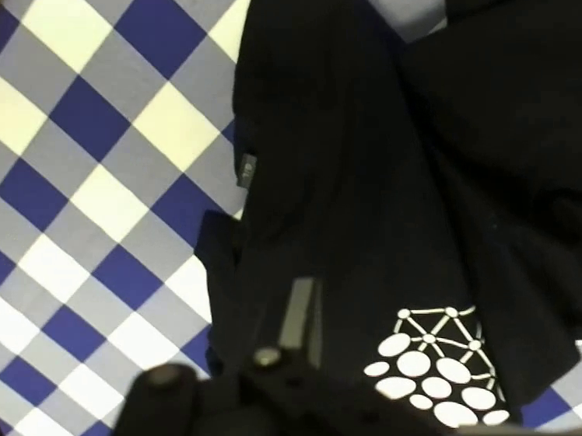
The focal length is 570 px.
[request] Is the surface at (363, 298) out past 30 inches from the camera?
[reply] no
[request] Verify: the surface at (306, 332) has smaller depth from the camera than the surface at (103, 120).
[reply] yes
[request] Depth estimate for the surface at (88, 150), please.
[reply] 15.7 inches
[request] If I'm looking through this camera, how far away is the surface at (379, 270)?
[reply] 13.8 inches
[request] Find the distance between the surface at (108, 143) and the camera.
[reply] 15.5 inches
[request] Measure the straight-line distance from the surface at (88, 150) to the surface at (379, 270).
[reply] 8.2 inches
